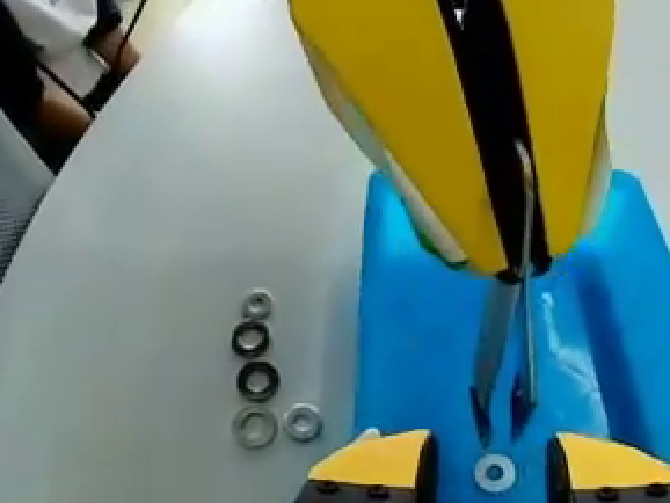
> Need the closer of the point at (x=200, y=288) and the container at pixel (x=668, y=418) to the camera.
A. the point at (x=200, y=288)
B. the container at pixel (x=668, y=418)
B.
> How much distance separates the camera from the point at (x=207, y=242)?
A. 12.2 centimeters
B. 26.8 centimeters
B.
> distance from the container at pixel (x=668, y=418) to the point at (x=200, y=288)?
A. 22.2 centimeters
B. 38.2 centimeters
A.
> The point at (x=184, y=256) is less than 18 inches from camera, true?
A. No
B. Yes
B.
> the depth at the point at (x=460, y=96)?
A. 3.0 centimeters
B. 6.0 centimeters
B.
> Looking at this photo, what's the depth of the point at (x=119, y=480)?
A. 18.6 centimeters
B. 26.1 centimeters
A.
